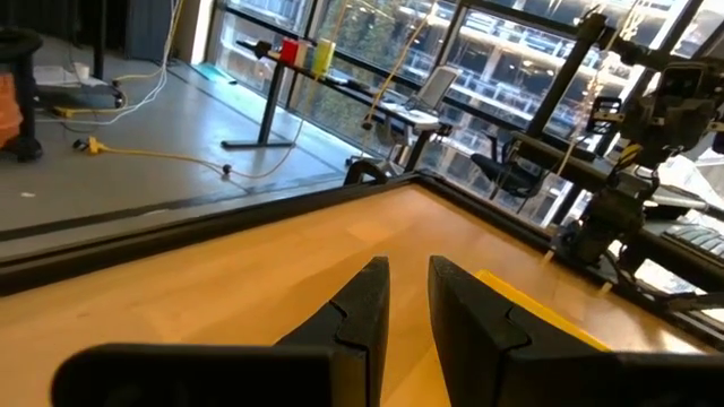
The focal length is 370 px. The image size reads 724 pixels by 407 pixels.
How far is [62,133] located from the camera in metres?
2.179

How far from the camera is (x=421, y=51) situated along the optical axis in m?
3.359

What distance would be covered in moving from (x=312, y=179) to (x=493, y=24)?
2.033 metres

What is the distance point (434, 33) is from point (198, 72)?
111.54 inches

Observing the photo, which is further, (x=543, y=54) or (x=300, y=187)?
(x=543, y=54)

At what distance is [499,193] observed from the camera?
3088 mm

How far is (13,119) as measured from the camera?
1760 millimetres

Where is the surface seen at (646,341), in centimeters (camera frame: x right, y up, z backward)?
(41.3, -19.8, -53.2)

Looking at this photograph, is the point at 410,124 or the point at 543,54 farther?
the point at 543,54

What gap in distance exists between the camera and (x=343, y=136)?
3.639 m

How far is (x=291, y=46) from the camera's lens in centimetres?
236.7

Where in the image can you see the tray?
(529, 305)

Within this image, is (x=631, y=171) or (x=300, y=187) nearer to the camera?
(x=631, y=171)

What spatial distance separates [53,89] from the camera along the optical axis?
93.46 inches

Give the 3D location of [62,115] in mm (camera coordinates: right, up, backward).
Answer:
(-1982, 598, -2370)

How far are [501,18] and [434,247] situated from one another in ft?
10.400

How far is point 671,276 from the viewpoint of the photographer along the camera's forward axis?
0.863 metres

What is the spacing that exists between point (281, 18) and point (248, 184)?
233.3 centimetres
